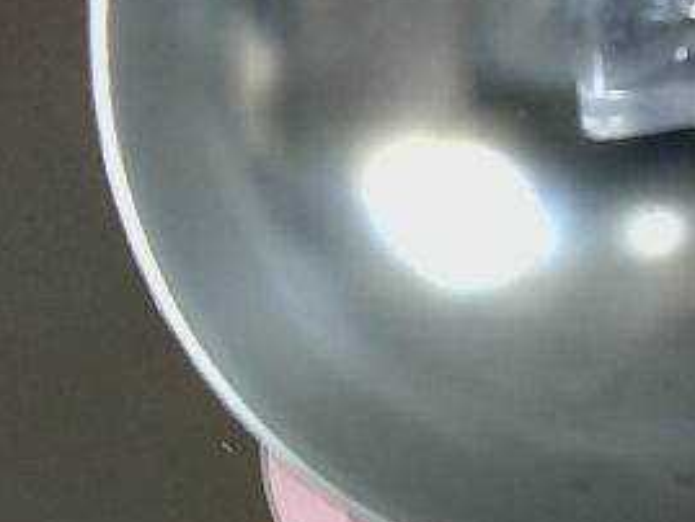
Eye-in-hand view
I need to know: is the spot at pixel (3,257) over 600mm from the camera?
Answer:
no
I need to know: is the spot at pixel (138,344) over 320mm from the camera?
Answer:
yes
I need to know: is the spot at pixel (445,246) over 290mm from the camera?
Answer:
no
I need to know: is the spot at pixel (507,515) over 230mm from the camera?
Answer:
no
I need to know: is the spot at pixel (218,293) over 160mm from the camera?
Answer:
no
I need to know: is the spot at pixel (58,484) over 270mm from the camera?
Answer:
yes
